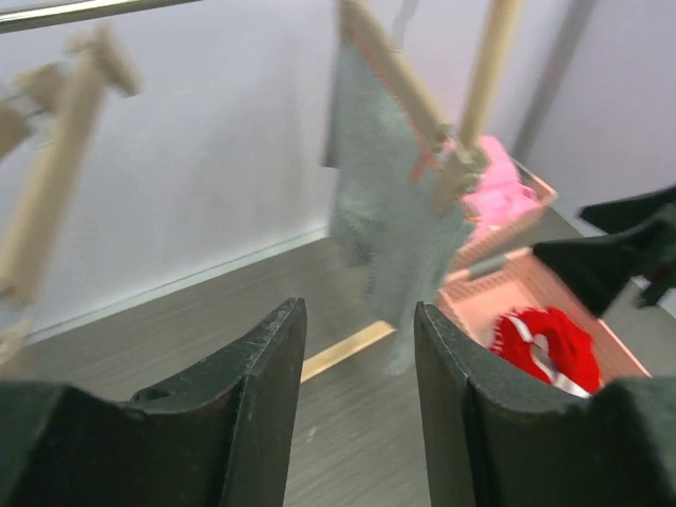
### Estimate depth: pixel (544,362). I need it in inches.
approximately 26 inches

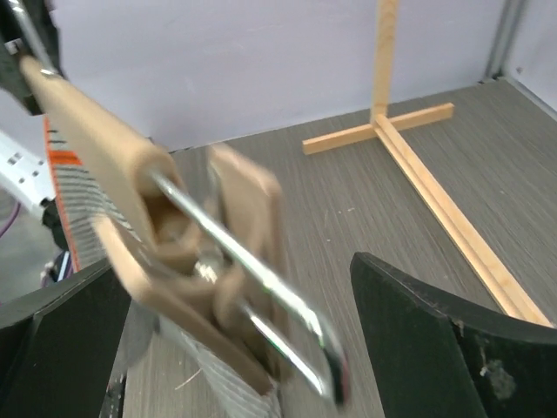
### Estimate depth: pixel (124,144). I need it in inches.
approximately 3 inches

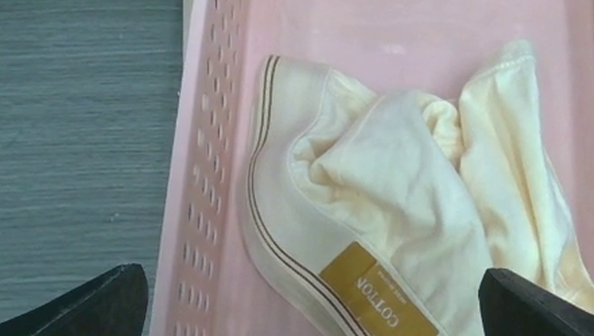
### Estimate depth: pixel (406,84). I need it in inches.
approximately 12 inches

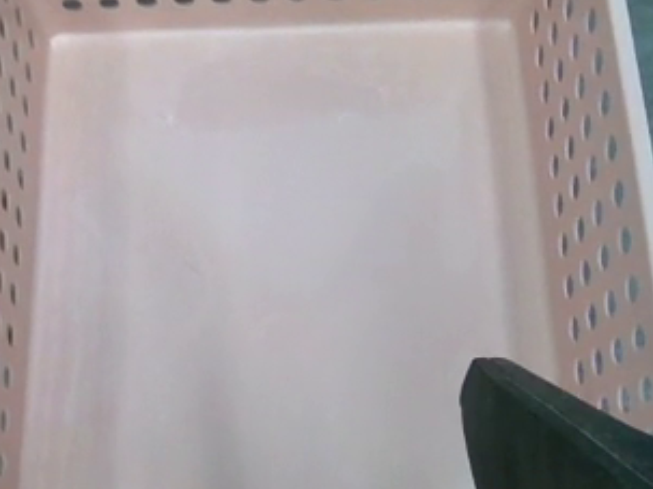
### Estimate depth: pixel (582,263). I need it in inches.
approximately 13 inches

